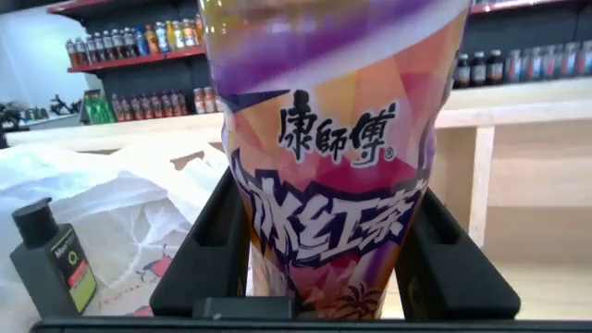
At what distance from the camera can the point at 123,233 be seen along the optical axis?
0.388 m

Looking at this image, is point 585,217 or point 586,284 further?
point 585,217

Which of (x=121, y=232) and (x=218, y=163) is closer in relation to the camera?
(x=218, y=163)

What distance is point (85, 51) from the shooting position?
1886 mm

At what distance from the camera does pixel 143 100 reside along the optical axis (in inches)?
76.55

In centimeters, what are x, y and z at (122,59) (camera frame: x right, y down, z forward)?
(-107.9, -68.0, 189.0)

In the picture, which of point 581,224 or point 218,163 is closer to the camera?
point 218,163

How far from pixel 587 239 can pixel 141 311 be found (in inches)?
19.55

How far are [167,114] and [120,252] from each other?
1745 millimetres

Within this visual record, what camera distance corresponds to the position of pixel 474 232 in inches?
14.44

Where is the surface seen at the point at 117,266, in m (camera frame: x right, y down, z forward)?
(-0.220, 0.123, 0.373)

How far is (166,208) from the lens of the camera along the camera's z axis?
40.1cm

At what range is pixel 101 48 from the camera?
6.185ft

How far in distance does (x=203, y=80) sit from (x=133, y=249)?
1845mm

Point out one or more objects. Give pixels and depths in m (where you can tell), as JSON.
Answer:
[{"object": "bottle", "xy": [338, 158]}, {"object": "bag", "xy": [121, 222], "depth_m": 0.387}]

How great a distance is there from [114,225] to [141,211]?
36 millimetres

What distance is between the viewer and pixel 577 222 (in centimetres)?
36.1

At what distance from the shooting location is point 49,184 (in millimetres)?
286
